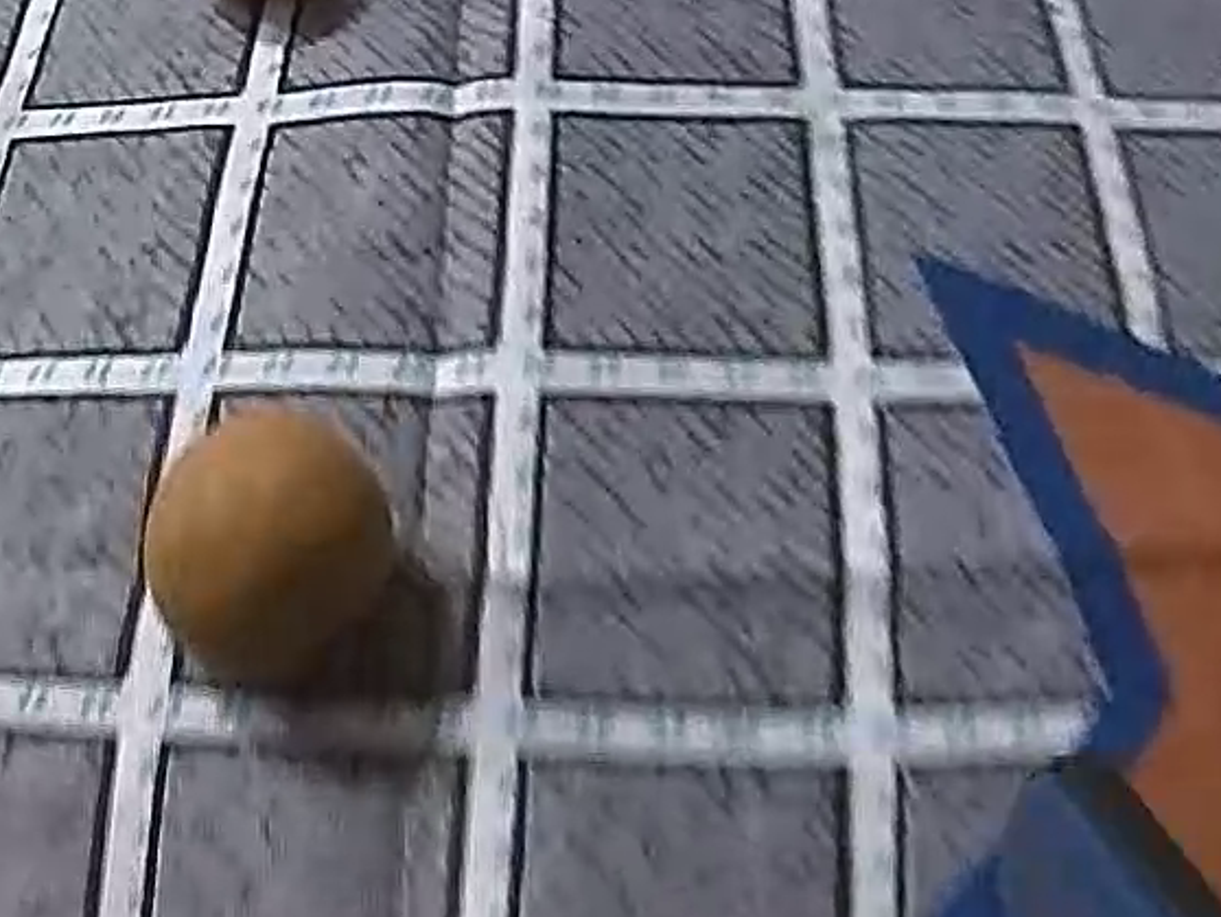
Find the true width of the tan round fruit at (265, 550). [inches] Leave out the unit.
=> 1.0
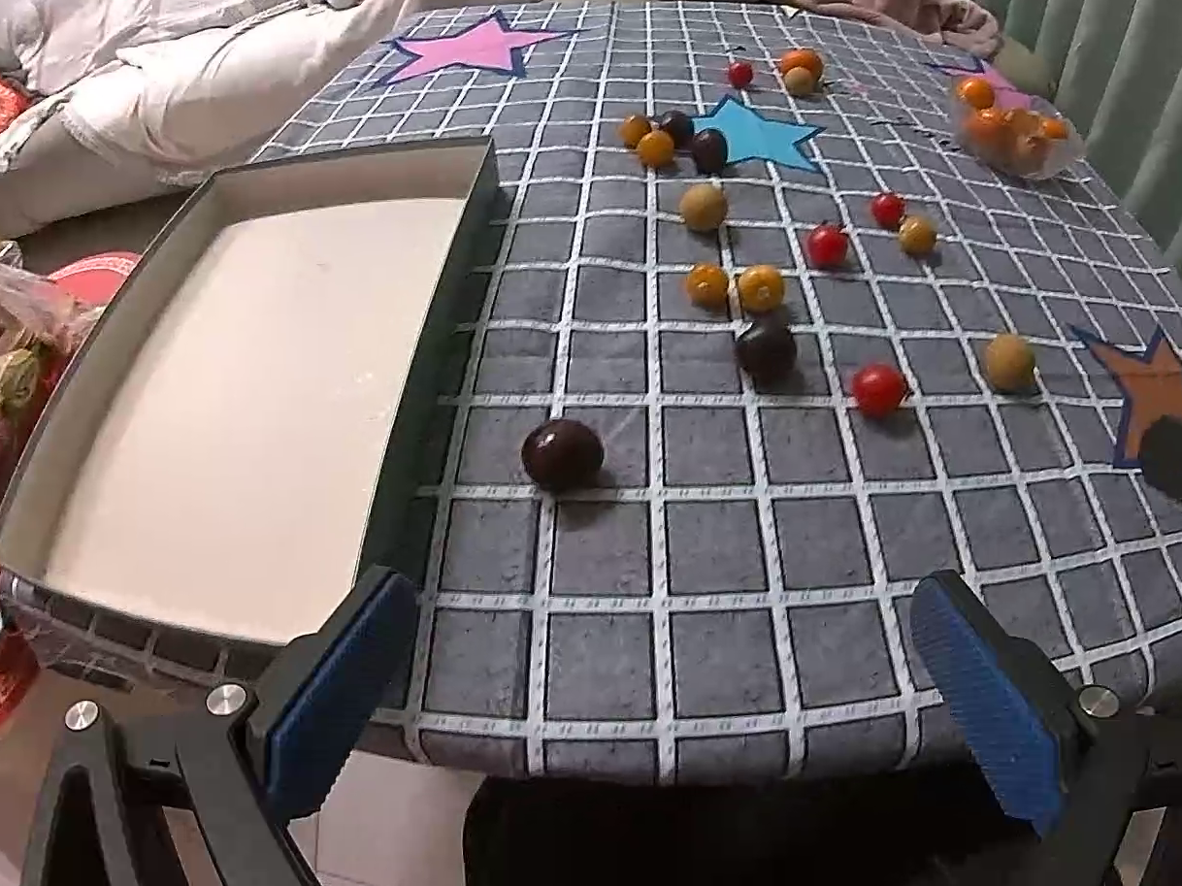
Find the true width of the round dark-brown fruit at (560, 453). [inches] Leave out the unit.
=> 1.1
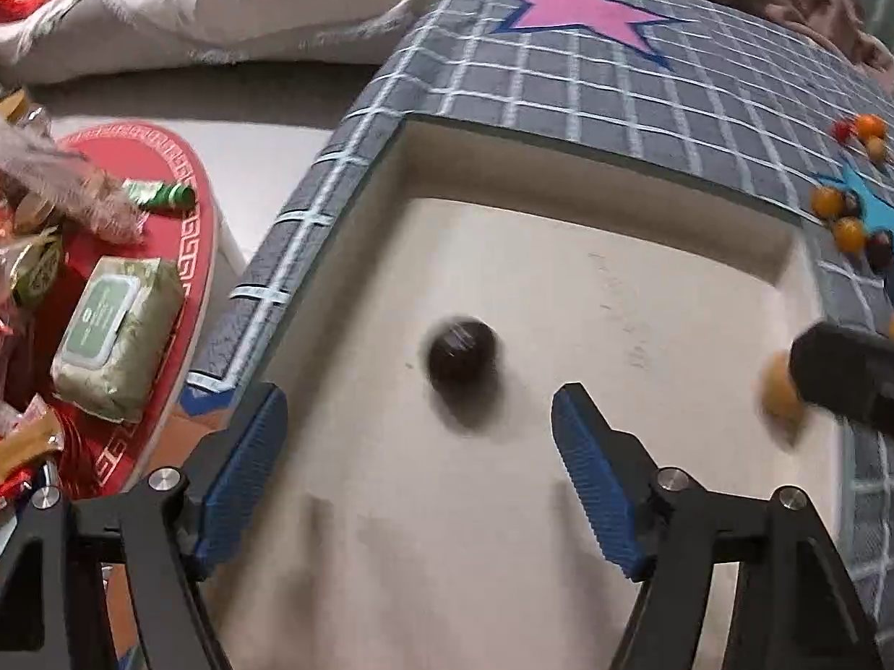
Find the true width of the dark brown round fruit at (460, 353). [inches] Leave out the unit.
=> 0.9
